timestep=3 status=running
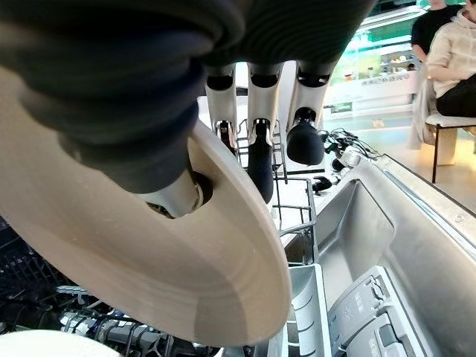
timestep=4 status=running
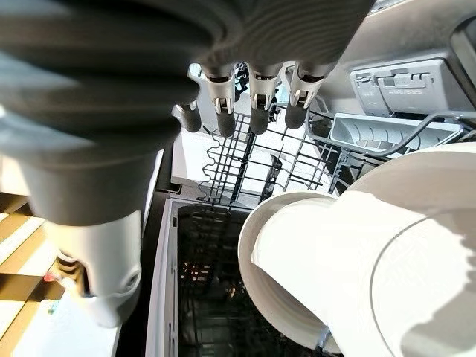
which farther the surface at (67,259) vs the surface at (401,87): the surface at (401,87)
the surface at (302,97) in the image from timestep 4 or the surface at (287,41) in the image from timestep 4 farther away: the surface at (302,97) in the image from timestep 4
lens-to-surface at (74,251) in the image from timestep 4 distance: 6.5 cm
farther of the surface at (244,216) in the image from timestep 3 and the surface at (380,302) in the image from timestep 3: the surface at (380,302) in the image from timestep 3
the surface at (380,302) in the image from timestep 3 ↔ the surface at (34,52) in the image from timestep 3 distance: 31.4 cm
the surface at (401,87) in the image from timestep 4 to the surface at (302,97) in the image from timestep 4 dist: 25.7 cm
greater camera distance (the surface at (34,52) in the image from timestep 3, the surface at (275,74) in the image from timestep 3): the surface at (275,74) in the image from timestep 3
